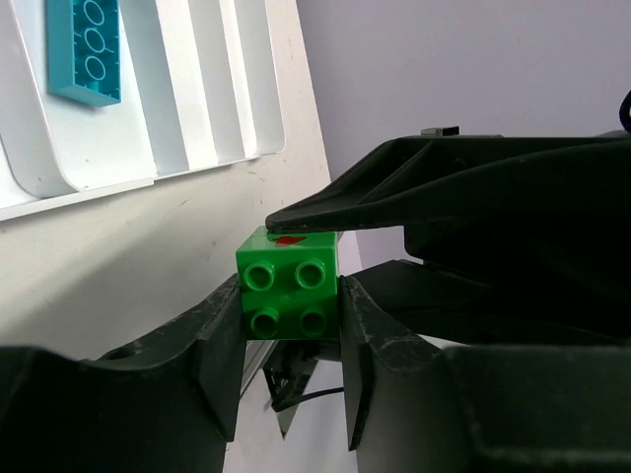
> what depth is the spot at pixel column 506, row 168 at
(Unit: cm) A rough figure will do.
approximately 12 centimeters
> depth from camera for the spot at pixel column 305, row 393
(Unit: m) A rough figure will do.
approximately 0.54 meters
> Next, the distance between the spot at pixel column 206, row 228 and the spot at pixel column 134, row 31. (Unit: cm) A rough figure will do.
approximately 16 centimeters
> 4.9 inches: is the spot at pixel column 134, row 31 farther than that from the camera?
yes
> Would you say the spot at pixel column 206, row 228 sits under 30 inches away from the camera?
yes
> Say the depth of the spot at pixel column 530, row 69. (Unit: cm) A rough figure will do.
approximately 54 centimeters
